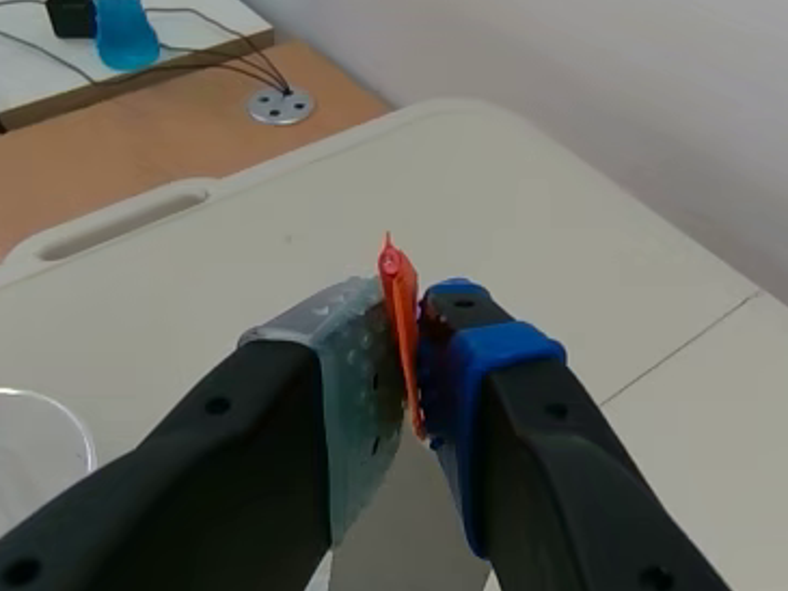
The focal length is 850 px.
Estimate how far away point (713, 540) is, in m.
0.381
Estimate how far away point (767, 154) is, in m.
0.618
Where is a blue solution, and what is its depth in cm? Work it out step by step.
Position in the image: (128, 48)
Opposite edges: (98, 31), (150, 26)
Span in the image = sqrt((150 - 98)**2 + (31 - 26)**2) = 52 px
Physical span ~ 5.6 cm
Distance from the camera = focal length * physical span / span in the image = 850 * 5.6 / 52 = 91.5 cm
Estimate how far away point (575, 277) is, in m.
0.492
